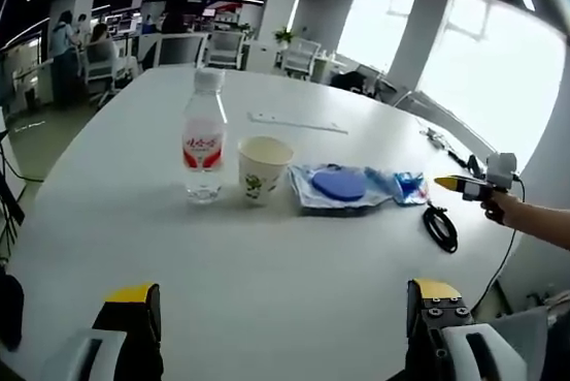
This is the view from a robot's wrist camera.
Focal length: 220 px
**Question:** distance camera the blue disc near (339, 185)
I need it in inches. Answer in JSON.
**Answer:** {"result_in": 14.9}

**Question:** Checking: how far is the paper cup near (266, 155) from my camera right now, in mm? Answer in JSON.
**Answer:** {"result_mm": 299}

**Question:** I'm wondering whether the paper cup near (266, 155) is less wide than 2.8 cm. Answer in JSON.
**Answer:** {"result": false}

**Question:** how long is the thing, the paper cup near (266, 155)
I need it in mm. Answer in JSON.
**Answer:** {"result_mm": 88}

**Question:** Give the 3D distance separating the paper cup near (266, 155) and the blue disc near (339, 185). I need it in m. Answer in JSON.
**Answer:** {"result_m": 0.153}

